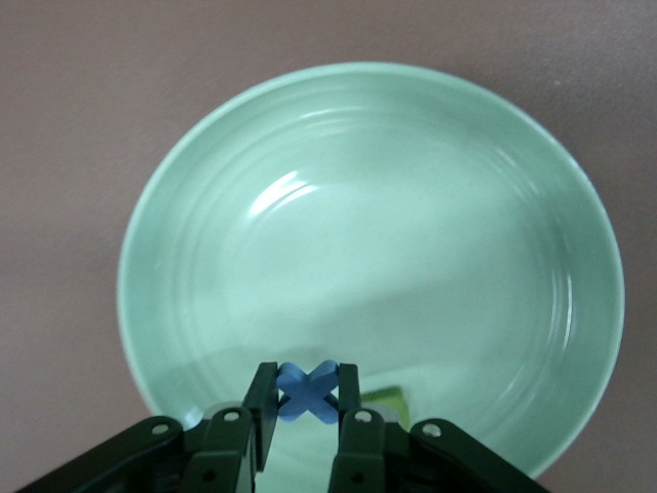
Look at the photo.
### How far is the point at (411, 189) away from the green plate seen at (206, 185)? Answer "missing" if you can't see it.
Around 85mm.

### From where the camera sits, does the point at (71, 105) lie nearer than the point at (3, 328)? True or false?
True.

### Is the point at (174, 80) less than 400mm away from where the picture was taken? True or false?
True.

